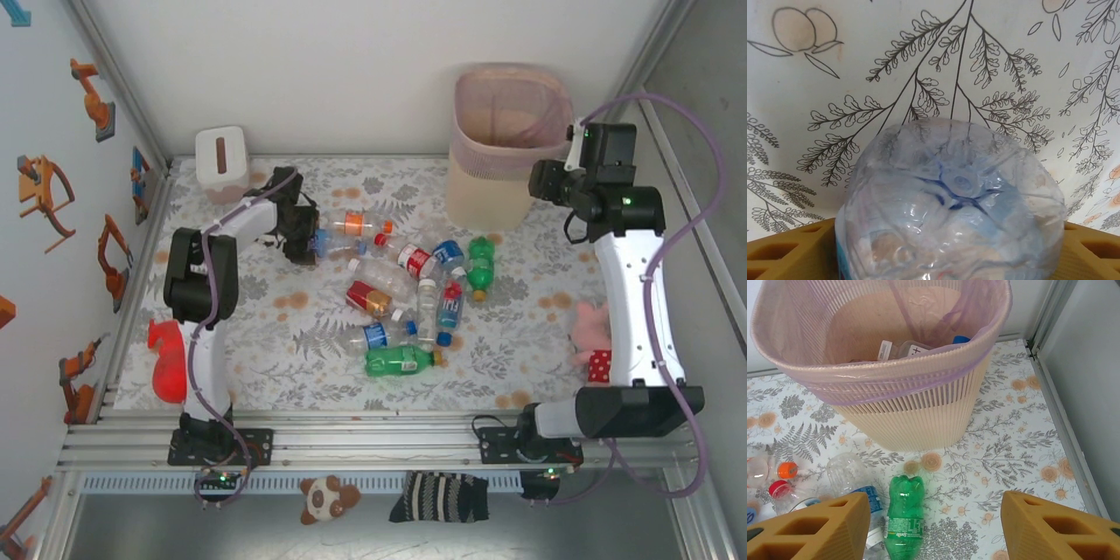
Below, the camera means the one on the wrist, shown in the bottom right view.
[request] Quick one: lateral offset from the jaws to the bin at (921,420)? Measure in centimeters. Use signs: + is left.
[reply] 1.7
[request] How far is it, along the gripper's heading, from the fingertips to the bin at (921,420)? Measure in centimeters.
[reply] 20.5
